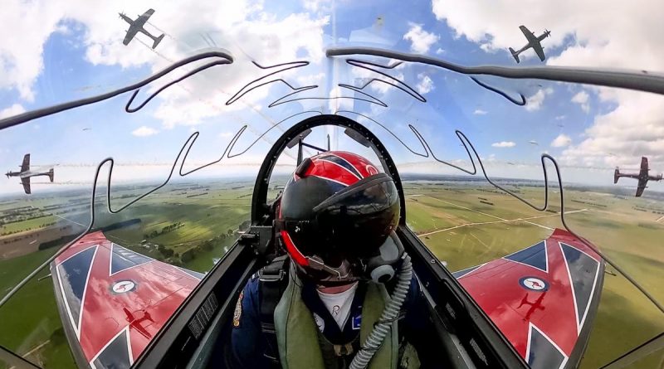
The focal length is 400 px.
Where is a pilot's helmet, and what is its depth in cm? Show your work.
Position in the image: (340, 219)
Edges: (319, 154), (360, 277)
Size in the image = √((360 - 319)² + (277 - 154)²) = 130 px
Physical size ≈ 27.7 cm
Depth = focal length × physical size / size in the image = 400 × 27.7 / 130 = 85.2 cm
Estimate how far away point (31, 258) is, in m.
0.917
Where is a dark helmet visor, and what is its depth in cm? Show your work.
Position in the image: (358, 216)
Edges: (321, 255), (395, 186)
Size in the image = √((395 - 321)² + (255 - 186)²) = 101 px
Physical size ≈ 21.1 cm
Depth = focal length × physical size / size in the image = 400 × 21.1 / 101 = 83.6 cm
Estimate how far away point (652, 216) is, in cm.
86.5
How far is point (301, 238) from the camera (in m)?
0.834
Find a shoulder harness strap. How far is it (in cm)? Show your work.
Position in the image: (270, 300)
Edges: (267, 357), (275, 258)
Size in the image = √((275 - 267)² + (357 - 258)²) = 99 px
Physical size ≈ 24.4 cm
Depth = focal length × physical size / size in the image = 400 × 24.4 / 99 = 98.6 cm
